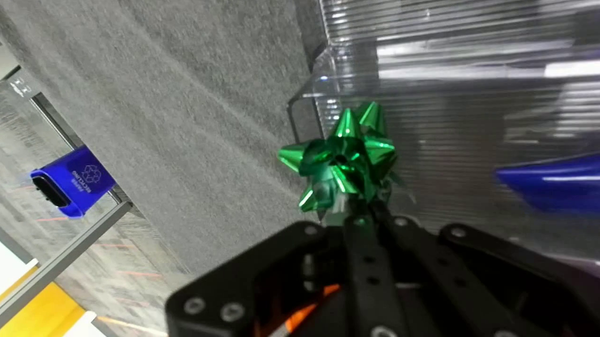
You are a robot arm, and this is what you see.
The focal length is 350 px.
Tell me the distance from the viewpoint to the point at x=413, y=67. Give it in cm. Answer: 18.6 cm
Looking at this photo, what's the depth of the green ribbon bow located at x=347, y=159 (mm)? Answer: 157 mm
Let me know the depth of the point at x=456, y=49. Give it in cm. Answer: 17.4 cm
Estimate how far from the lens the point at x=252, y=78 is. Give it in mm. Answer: 246 mm
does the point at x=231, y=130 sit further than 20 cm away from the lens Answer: yes
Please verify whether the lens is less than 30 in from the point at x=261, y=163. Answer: yes
